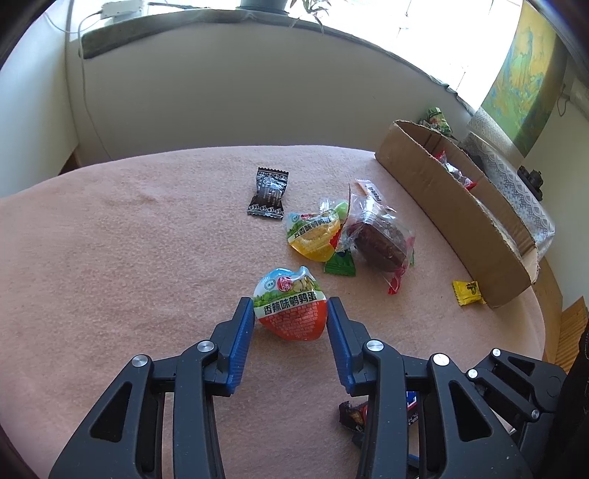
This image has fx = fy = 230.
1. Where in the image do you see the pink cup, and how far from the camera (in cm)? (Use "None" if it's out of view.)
None
2. Work out how far the cardboard box is from the camera's viewpoint. Answer in cm. No need to be exact. (Use "None" if it's out of view.)
About 20 cm.
3. How far from the camera would you say the spot at [355, 173] is (cm)? No need to be exact.
24 cm.
